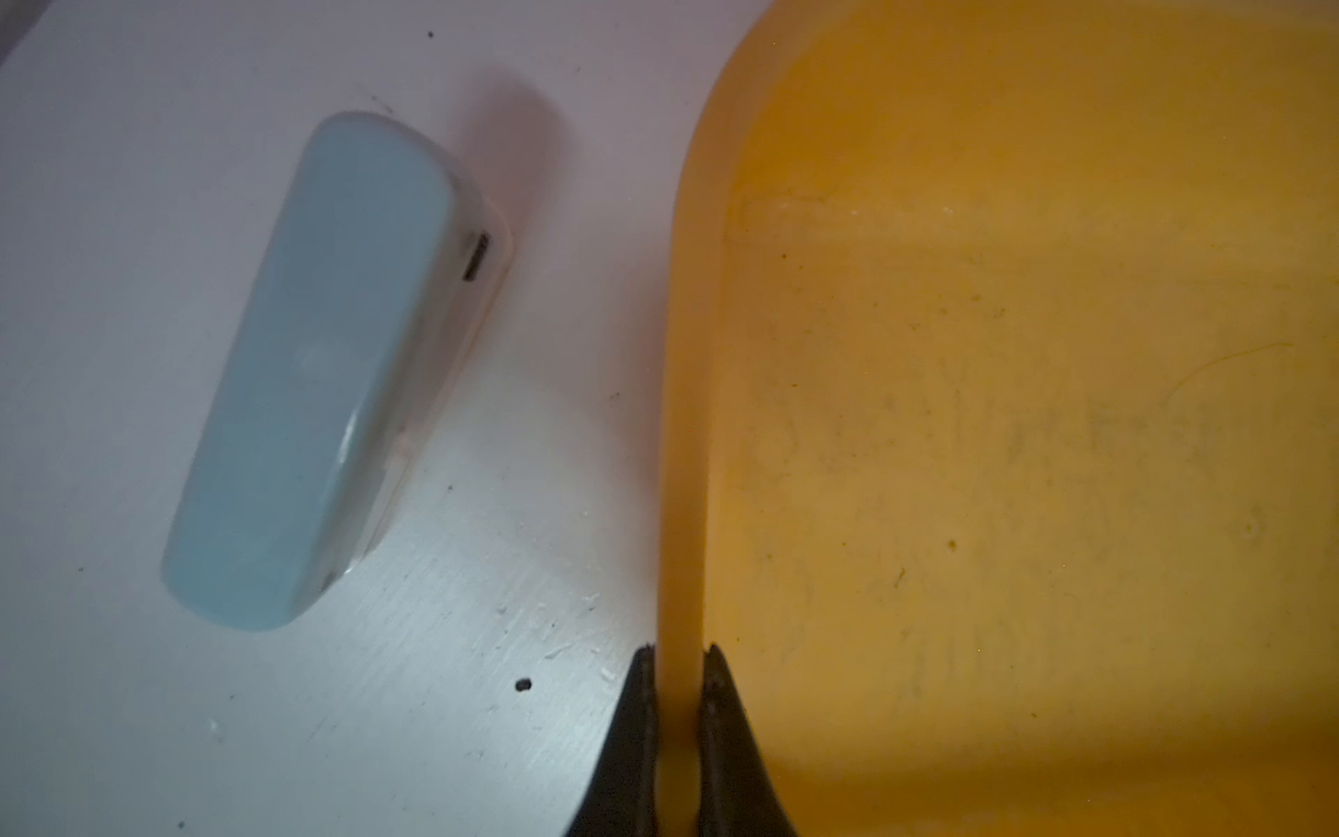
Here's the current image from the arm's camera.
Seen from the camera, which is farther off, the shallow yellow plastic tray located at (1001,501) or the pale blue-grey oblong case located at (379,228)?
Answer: the shallow yellow plastic tray
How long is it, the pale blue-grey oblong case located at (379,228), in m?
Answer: 0.102 m
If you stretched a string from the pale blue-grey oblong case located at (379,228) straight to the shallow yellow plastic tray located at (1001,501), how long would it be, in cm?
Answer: 19.2 cm
